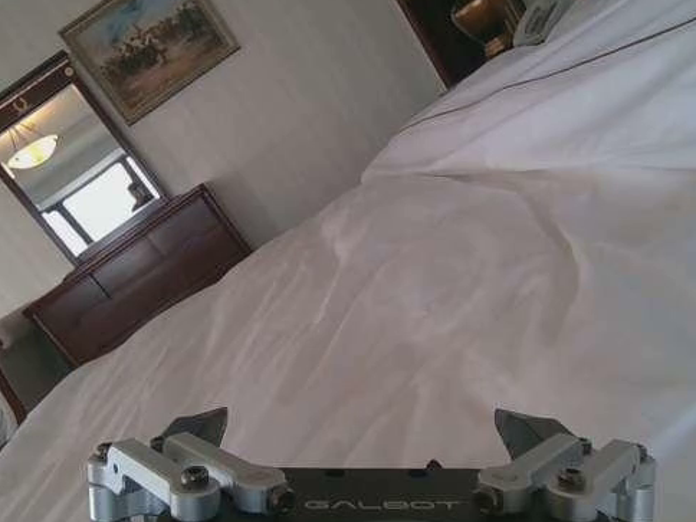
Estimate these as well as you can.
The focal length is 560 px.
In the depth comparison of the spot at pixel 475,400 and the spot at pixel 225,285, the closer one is the spot at pixel 475,400.
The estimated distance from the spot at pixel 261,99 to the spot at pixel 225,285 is 2.25 meters.
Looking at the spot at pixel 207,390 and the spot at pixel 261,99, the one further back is the spot at pixel 261,99.
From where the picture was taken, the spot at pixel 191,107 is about 3.28 meters away.
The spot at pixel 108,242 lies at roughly 3.19 meters from the camera.
